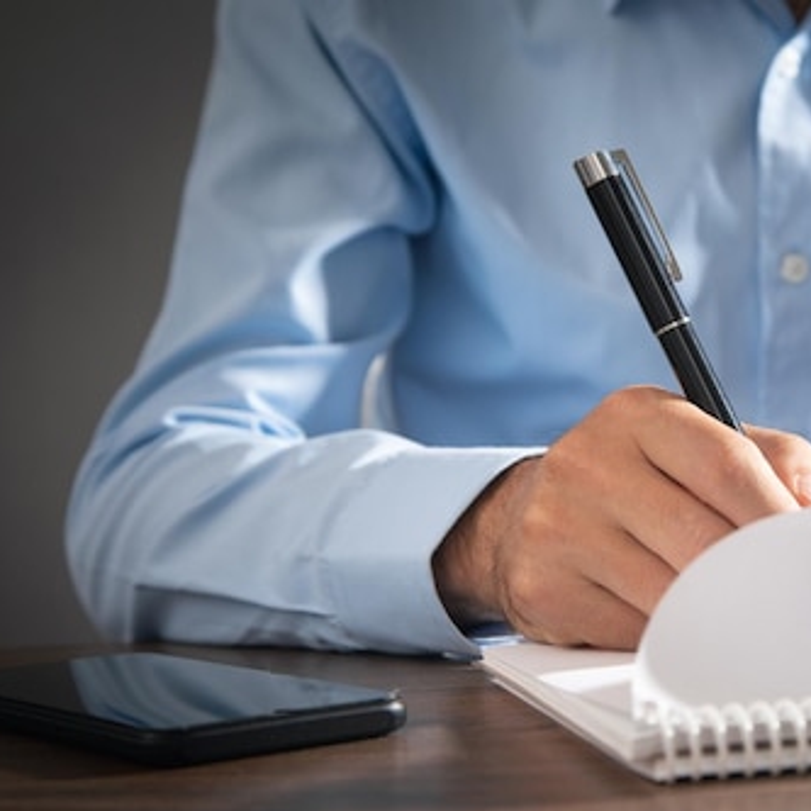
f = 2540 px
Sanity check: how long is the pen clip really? 4.4 cm.
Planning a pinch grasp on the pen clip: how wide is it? 0.4 cm.
